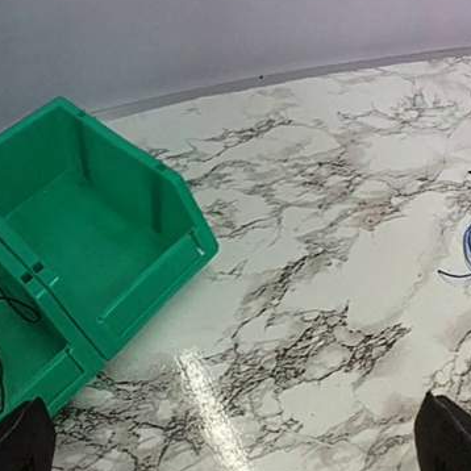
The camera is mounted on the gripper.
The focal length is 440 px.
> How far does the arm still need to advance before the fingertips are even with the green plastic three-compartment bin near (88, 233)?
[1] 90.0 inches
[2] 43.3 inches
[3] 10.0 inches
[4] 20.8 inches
3
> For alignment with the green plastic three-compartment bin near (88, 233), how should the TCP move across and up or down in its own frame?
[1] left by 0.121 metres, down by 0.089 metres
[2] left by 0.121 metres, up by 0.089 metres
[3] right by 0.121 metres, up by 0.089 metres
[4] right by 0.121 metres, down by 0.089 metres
1
